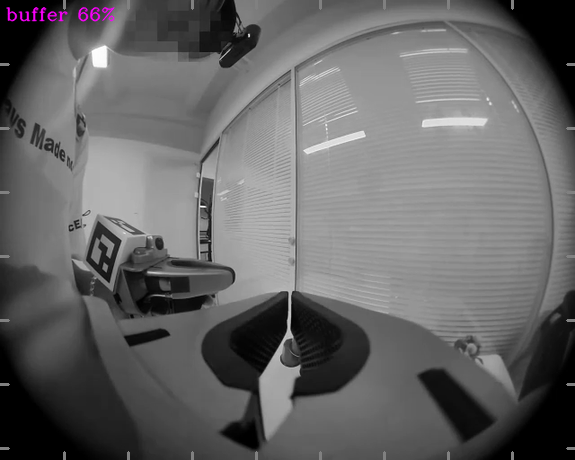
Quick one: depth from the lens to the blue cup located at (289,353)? 12.7 in
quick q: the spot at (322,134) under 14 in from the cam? no
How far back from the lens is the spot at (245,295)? 37.5 in
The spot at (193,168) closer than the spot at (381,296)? no
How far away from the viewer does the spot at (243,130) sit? 40.6 in
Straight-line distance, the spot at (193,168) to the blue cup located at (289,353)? 109.0 in
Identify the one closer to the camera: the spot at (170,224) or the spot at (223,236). the spot at (223,236)
